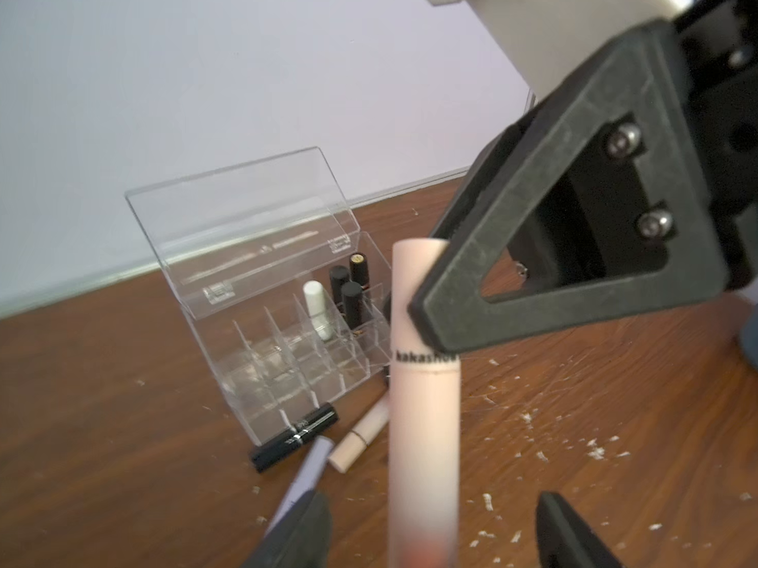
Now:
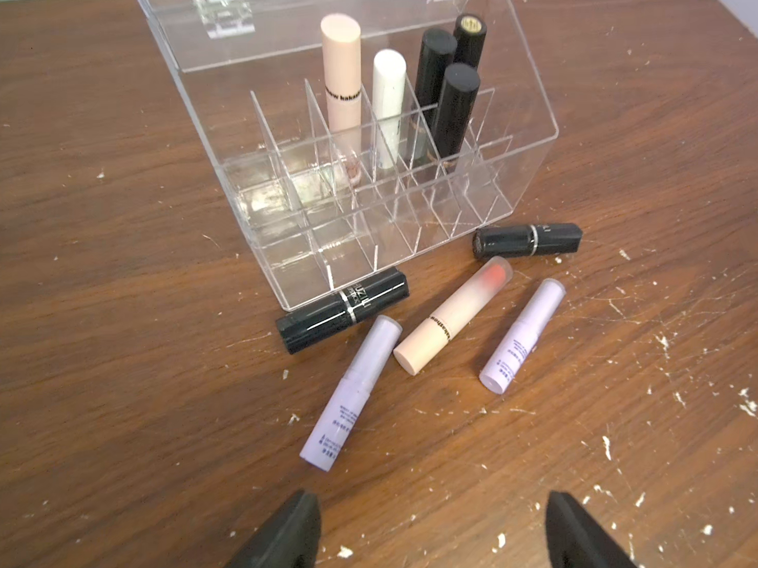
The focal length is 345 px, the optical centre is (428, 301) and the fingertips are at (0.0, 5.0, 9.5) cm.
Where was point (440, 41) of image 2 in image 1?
[338, 272]
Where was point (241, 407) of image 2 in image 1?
[226, 518]
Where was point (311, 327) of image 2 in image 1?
[272, 452]
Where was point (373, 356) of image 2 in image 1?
[314, 464]
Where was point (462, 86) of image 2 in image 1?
[351, 293]
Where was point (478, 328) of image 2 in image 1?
[390, 433]
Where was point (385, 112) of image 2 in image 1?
[313, 312]
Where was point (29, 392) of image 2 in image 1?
[87, 532]
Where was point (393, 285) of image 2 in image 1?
[326, 415]
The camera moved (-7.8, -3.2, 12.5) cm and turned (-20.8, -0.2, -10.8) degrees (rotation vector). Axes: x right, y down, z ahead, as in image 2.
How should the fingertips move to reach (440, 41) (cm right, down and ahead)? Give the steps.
In image 1: (338, 272)
Lens distortion: small
With the camera's turn undone = (338, 272) rotated by (20.8, 0.2, 10.8) degrees = (350, 117)
Disparity in x = 350 - 440 = -90 px
Pixels from centre = 350 - 428 = -78 px
Depth = (focal length * move right - pixels from centre * move ahead) / disparity = (345 * (-7.8) - (-78) * 12.5) / (-90) = (-2691 - (-975)) / (-90) = -1716 / (-90) = 19.1 cm
Right of the camera: about 0.7 cm
Down from the camera: about -13.5 cm
From the fingertips = (right, down, depth) - fingertips = (0.7, -13.5, 19.1) - (0.0, 5.0, 9.5) = (0.7, -18.5, 9.6) cm
Between the fingers? no
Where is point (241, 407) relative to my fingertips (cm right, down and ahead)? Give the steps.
In image 1: (226, 518)
Lens distortion: small, but non-square pixels can throw off triangulation
Depth by eye: about 18.7 cm
Right of the camera: about -10.1 cm
Down from the camera: about 5.3 cm
From the fingertips = (right, down, depth) - fingertips = (-10.1, 5.3, 18.7) - (0.0, 5.0, 9.5) = (-10.1, 0.3, 9.2) cm
Between the fingers? no
